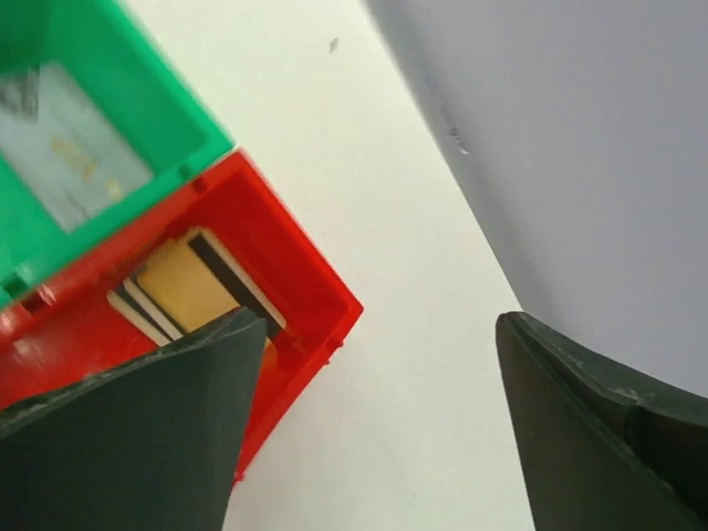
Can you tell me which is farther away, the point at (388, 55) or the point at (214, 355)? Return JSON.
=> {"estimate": "point at (388, 55)"}
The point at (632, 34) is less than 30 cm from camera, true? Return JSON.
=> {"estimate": false}
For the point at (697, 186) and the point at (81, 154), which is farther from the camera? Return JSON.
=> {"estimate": "point at (697, 186)"}
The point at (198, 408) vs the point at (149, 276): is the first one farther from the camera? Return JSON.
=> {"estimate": false}
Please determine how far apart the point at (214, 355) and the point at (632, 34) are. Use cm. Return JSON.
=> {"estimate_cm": 41.9}
